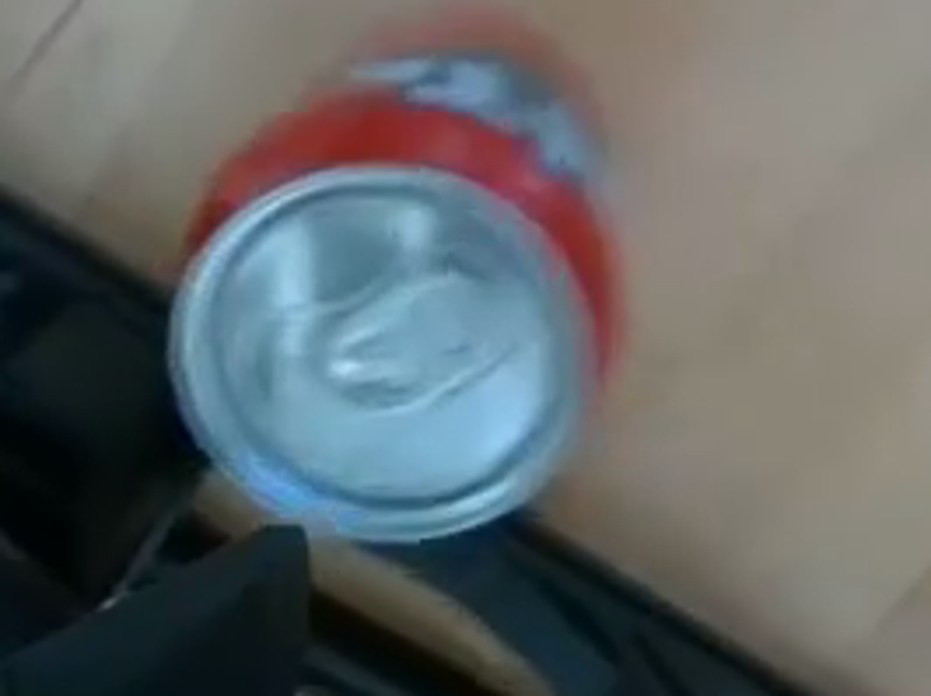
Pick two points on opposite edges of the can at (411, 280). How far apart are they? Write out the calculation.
True size: about 6.1 cm
Endpoints: (175, 309), (609, 256)
Size in pixels = sqrt((609 - 175)^2 + (309 - 256)^2) = 437 px
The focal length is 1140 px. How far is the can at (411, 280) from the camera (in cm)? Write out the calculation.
Distance = focal length * true size / size in pixels = 1140 * 6.1 / 437 = 15.9 cm
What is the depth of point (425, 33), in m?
0.255
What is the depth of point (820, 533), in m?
0.316
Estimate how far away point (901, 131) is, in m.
0.266
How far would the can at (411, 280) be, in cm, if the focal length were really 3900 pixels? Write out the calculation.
Distance = focal length * true size / size in pixels = 3900 * 6.1 / 437 = 54.4 cm
